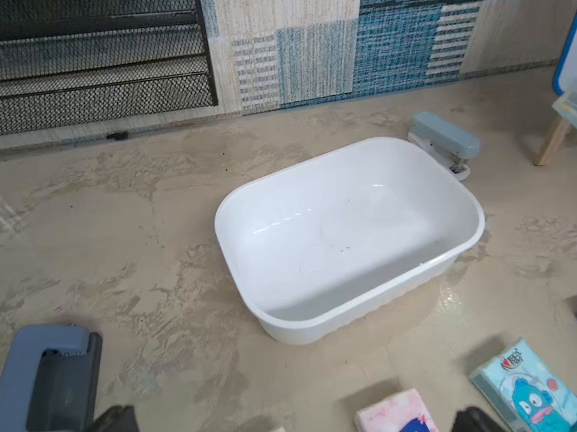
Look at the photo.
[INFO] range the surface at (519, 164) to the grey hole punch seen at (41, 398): 57.6 cm
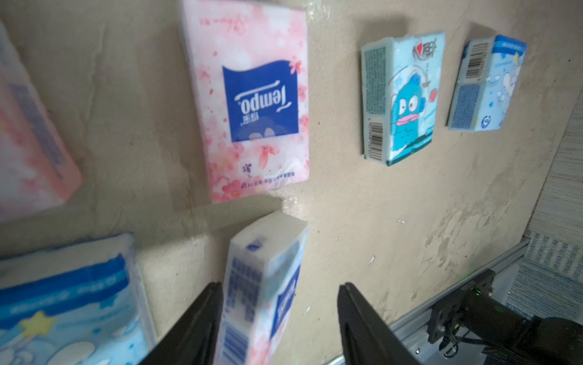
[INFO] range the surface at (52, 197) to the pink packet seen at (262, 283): 8.1 cm
